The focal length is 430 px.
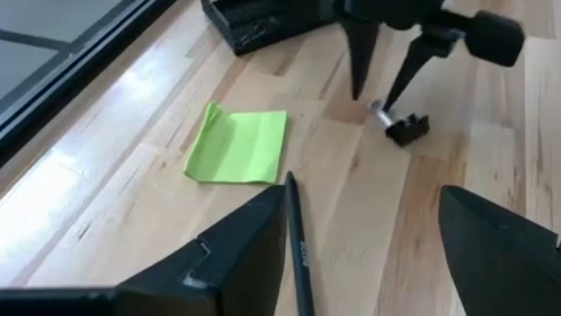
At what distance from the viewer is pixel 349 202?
1.028ft

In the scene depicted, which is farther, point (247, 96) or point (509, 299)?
point (247, 96)

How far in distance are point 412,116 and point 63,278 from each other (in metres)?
0.281

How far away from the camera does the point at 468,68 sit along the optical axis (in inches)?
15.52

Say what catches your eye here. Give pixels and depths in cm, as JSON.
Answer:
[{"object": "black pen", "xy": [300, 276], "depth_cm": 27.8}]

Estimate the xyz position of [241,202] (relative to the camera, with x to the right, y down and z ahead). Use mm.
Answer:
(-28, 33, 327)

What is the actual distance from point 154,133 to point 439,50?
25.3 cm

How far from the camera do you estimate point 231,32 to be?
44.2 cm

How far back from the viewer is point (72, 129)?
0.403 m

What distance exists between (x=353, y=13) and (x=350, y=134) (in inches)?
4.14

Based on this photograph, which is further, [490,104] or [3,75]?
[3,75]

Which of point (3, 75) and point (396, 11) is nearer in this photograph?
point (396, 11)

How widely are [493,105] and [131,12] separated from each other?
403mm

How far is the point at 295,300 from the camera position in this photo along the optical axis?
27.2 cm

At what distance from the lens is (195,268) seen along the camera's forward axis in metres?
0.068

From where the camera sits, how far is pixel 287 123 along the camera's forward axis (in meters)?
0.375

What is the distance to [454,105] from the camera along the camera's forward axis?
0.365 metres

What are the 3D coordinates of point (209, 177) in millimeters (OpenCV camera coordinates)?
(-55, 15, 345)
